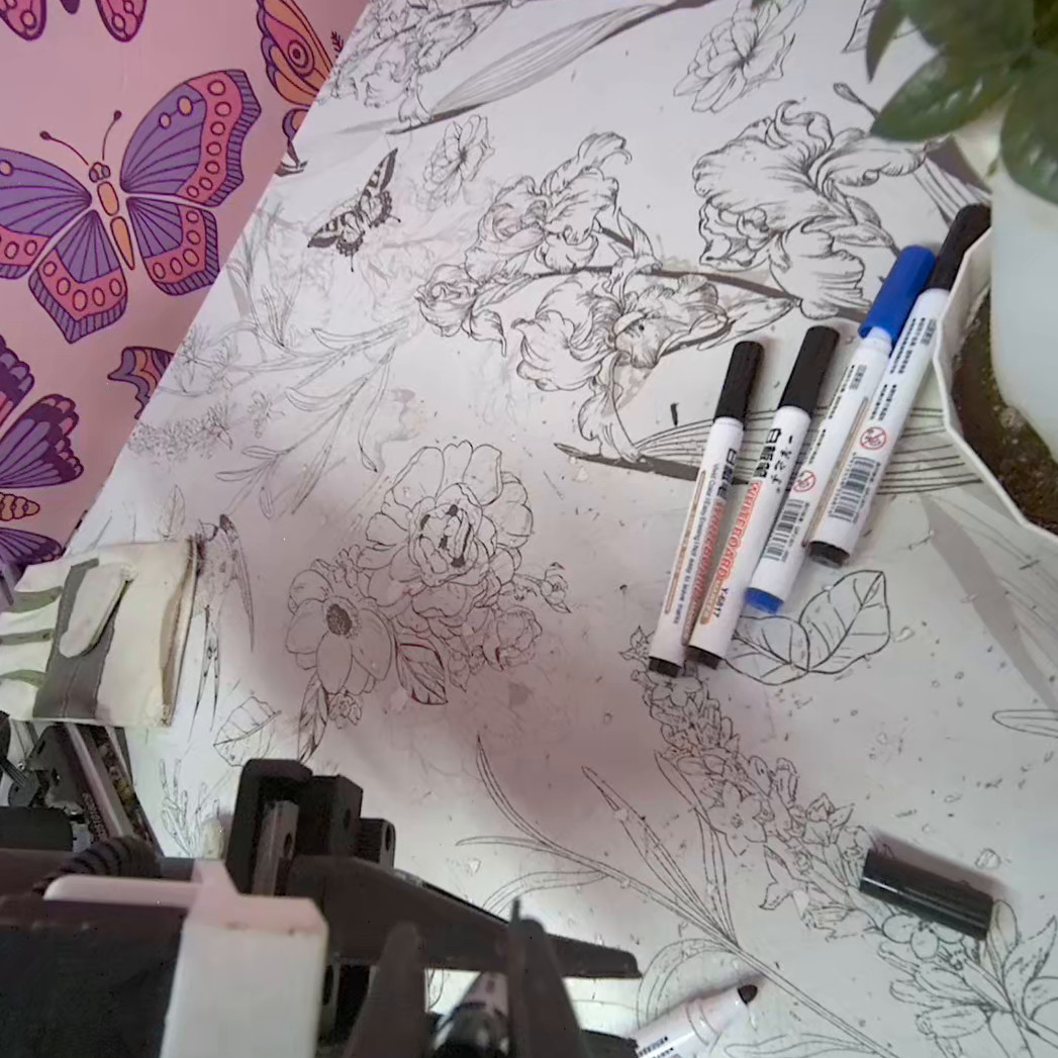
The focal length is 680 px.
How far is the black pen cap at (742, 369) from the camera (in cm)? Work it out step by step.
True size ≈ 3.3 cm
Opposite edges: (729, 418), (750, 341)
Apparent size = √((750 - 729)² + (418 - 341)²) = 80 px
Distance = focal length × true size / apparent size = 680 × 3.3 / 80 = 28.1 cm
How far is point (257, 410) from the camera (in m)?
0.497
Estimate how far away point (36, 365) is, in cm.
59.5
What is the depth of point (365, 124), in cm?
51.3
